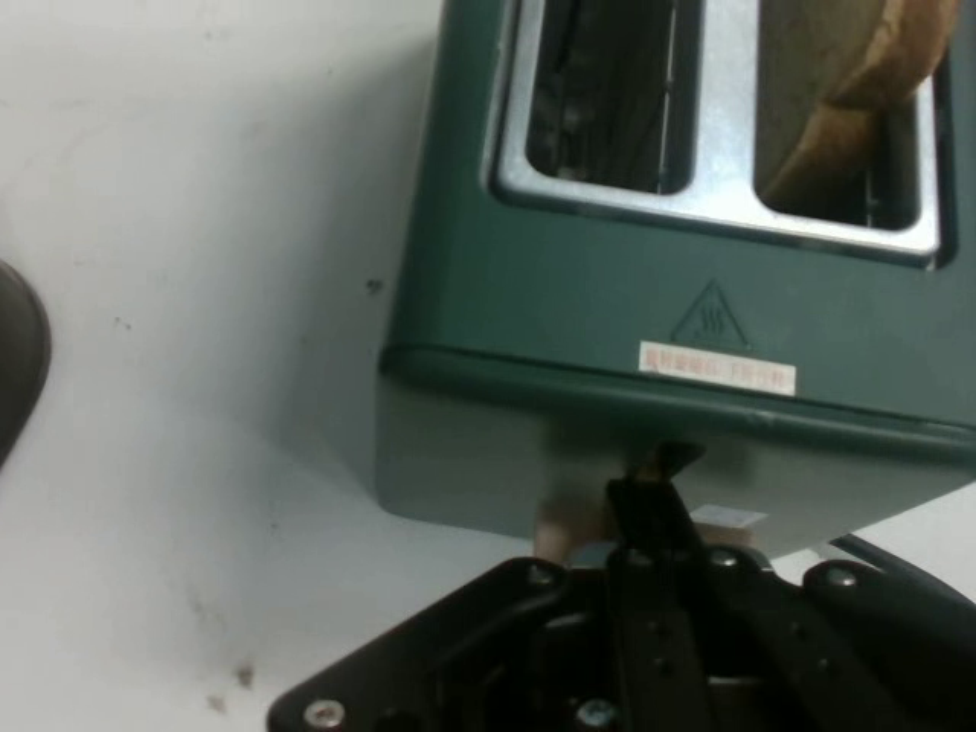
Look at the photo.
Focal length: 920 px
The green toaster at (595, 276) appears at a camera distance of eighteen centimetres.
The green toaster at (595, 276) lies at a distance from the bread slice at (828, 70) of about eight centimetres.
